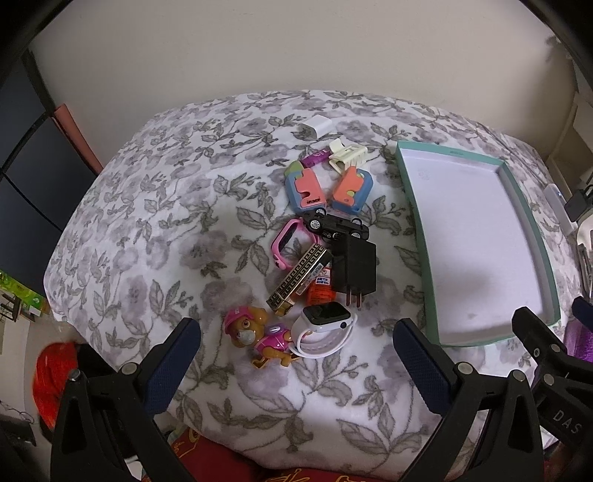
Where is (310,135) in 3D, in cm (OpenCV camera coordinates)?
(2.6, -21.3, 36.7)

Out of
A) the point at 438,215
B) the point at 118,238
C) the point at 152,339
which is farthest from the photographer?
the point at 118,238

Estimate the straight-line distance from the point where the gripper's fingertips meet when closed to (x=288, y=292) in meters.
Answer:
0.09

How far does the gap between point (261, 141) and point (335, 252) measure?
0.28 metres

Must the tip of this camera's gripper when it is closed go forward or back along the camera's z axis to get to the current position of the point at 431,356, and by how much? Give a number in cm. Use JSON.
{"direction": "back", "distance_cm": 5.8}

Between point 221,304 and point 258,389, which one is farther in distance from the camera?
point 221,304

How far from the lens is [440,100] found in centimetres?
37.7

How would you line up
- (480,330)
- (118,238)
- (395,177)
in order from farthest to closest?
(118,238), (395,177), (480,330)

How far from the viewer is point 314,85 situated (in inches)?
18.30

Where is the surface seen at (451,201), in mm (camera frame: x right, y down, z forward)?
(223, -76, 263)

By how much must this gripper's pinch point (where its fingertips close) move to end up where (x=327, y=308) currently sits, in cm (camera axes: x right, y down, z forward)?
(2.7, 1.1, 6.0)

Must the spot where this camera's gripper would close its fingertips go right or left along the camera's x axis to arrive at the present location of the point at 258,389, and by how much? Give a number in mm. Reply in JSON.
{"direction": "left", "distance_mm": 37}

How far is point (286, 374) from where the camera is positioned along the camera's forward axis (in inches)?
7.87

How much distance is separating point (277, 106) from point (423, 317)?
0.51 metres

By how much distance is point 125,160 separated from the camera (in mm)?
472

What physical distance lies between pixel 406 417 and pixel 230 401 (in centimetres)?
17.8

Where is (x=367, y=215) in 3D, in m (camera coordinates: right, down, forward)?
(0.090, -0.049, 0.273)

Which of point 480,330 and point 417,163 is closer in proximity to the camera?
point 480,330

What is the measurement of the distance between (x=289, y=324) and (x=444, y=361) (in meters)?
0.17

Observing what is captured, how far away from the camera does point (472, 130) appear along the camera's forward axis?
34.6 centimetres

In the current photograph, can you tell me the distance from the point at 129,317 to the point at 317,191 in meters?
0.31

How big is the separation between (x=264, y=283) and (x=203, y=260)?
9.0 cm

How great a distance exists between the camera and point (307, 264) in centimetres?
22.1

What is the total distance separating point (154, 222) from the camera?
0.32 metres

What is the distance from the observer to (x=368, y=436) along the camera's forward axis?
0.517ft

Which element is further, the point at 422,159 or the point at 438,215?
the point at 422,159

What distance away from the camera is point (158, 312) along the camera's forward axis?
0.25m
